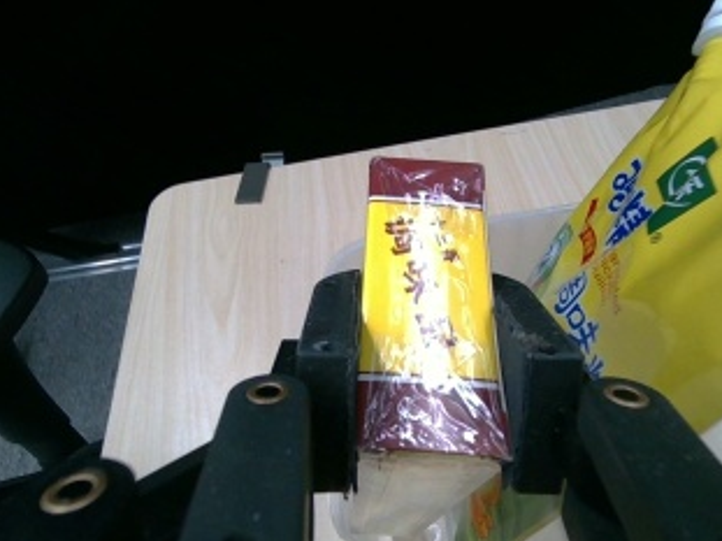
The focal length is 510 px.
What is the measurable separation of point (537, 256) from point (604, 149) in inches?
7.17

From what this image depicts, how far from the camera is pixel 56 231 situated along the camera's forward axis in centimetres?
114.7

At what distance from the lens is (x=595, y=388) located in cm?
6.9

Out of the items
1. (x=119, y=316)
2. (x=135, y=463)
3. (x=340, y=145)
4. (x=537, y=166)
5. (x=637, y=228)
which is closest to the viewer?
(x=637, y=228)

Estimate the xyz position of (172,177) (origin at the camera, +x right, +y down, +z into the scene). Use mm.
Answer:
(-377, -187, 1017)

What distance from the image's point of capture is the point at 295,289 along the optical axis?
343 mm

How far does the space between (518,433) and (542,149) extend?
358mm

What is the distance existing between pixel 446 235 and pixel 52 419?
0.507 metres

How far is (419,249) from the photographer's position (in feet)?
0.296

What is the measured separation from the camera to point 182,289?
1.168 feet

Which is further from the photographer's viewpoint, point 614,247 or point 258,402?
point 614,247

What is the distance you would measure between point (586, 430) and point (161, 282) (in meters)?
0.344

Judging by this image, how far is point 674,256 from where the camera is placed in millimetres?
122

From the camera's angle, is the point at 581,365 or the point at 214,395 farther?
the point at 214,395

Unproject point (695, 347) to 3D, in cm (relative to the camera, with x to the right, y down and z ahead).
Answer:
(6.6, 1.5, 9.8)

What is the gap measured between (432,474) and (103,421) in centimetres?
111.9

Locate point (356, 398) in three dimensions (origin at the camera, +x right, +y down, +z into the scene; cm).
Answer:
(-0.1, 2.0, 7.9)

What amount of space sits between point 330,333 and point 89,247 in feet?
4.392

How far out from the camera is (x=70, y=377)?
1.099 metres

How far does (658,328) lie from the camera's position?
116 mm

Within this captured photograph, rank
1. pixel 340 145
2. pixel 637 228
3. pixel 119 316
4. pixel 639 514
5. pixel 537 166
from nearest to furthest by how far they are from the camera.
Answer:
pixel 639 514 < pixel 637 228 < pixel 537 166 < pixel 340 145 < pixel 119 316

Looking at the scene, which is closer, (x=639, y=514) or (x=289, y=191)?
(x=639, y=514)

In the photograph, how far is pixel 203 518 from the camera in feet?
0.161
